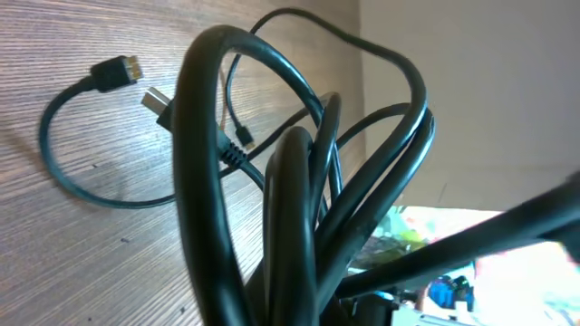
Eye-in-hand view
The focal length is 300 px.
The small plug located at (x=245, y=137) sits 367 millimetres from the camera.
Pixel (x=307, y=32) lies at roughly 524 millimetres from the camera.
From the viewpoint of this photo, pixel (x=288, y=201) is 67 millimetres away.
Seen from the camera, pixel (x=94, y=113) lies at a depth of 209 millimetres.
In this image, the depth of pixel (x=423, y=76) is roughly 803 millimetres.
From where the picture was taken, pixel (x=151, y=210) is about 254 millimetres away.
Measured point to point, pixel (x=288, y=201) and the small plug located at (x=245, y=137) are 309 millimetres apart.
